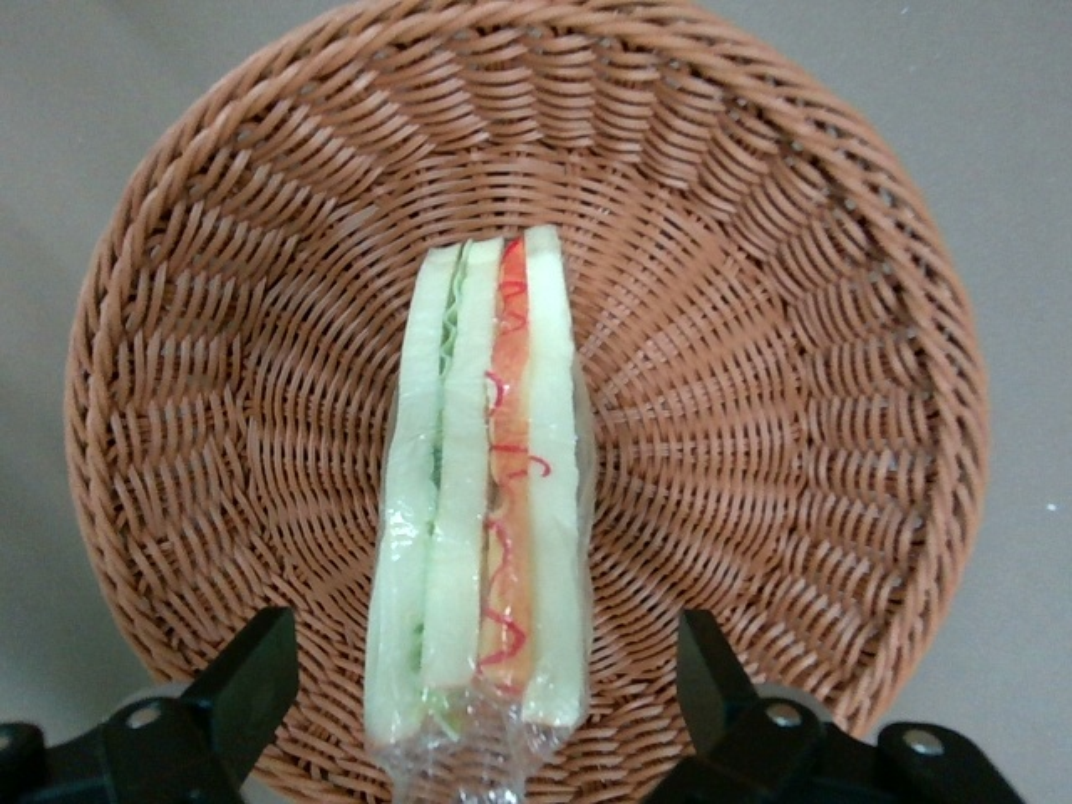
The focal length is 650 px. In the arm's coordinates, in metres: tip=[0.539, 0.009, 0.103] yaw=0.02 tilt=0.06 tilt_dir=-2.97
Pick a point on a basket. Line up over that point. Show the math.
Basket: at (773, 319)
Going straight down, the gripper lands at: (492, 618)
Offset right in the picture ≈ 0.092 m
Offset up in the picture ≈ 0.070 m
Picture right, in the arm's axes = (cos(yaw), sin(yaw)) = (cos(0.02), sin(0.02)) = (1.000, 0.020)
Picture up, in the arm's axes = (-sin(yaw), cos(yaw)) = (-0.020, 1.000)
Move = offset right × picture right + offset up × picture up = 0.092 × (1.000, 0.020) + 0.070 × (-0.020, 1.000) = (0.091, 0.072) m
New position = tip + move = (0.539, 0.009) + (0.091, 0.072) = (0.630, 0.081) m
Distance to move = √(0.091² + 0.072²) = 0.116 m
Lined up to begin with (within 0.02 m)? 0.116 ≥ 0.02, so no
